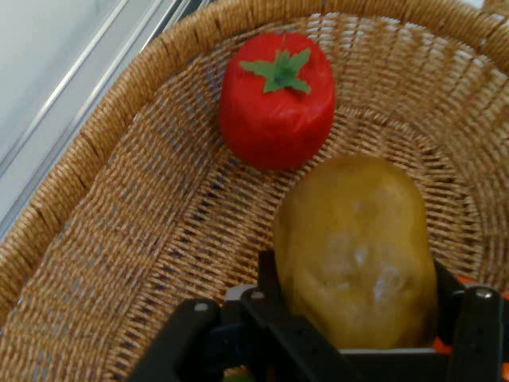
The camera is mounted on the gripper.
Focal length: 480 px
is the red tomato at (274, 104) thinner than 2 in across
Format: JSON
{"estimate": false}
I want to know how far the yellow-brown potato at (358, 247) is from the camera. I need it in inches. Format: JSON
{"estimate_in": 5.5}
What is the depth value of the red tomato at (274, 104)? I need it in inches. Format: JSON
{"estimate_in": 10.1}
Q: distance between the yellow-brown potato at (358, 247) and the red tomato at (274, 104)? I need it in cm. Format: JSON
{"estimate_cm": 13.3}
